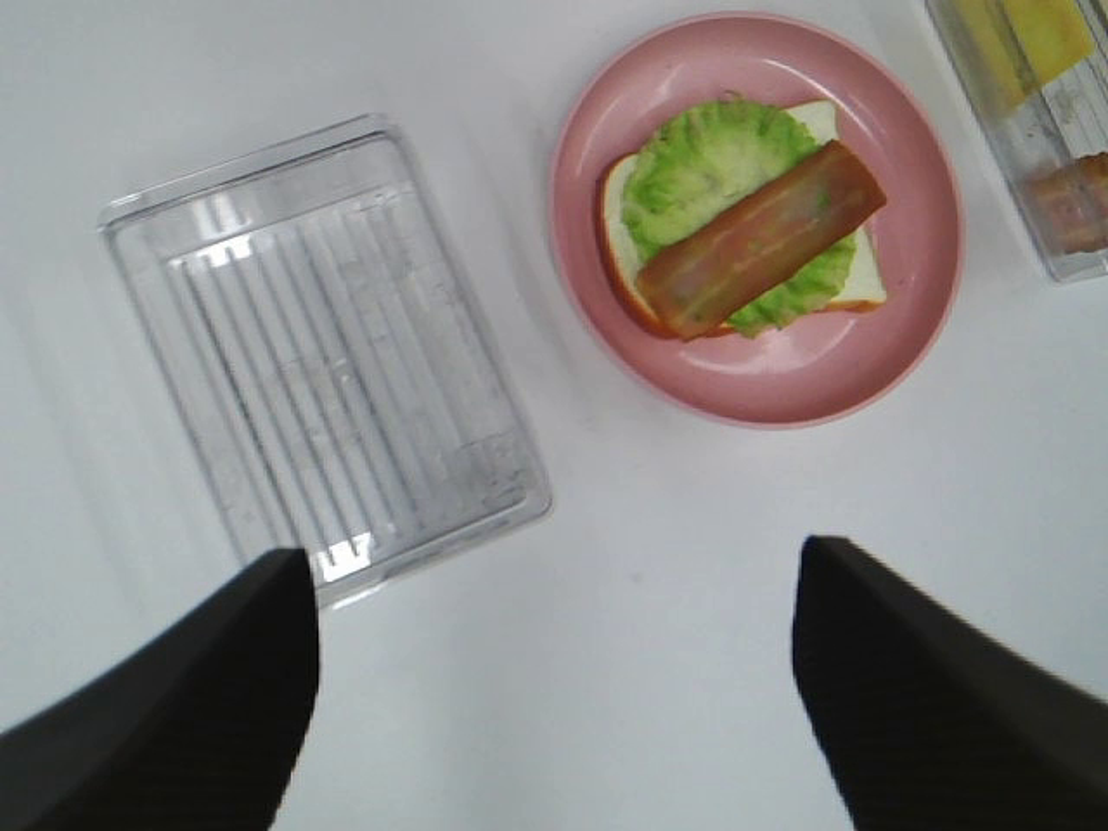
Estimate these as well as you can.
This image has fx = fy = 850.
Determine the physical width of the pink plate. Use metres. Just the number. 0.208
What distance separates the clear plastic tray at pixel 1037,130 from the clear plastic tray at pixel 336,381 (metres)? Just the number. 0.369
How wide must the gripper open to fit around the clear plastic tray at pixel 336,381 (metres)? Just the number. 0.144
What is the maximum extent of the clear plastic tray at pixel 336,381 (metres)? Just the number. 0.213
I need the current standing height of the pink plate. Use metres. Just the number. 0.030
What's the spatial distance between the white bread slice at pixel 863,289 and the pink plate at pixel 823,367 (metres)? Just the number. 0.043
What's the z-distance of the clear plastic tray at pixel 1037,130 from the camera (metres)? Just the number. 0.432
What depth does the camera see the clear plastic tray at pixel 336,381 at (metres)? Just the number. 0.411
